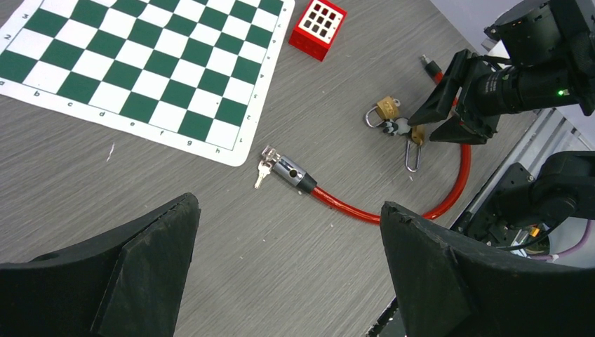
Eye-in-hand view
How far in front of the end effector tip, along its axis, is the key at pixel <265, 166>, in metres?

The key at pixel <265, 166>: 0.19 m.

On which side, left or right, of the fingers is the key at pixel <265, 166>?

That's left.

